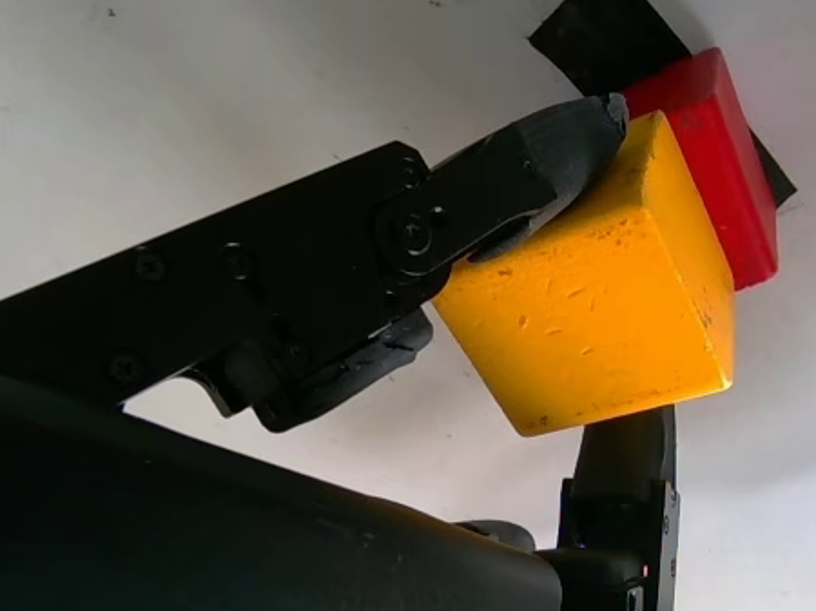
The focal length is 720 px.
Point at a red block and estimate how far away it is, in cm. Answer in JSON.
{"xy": [713, 162], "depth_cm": 15.7}
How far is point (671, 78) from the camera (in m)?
0.181
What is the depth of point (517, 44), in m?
0.200
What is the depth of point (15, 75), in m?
0.250
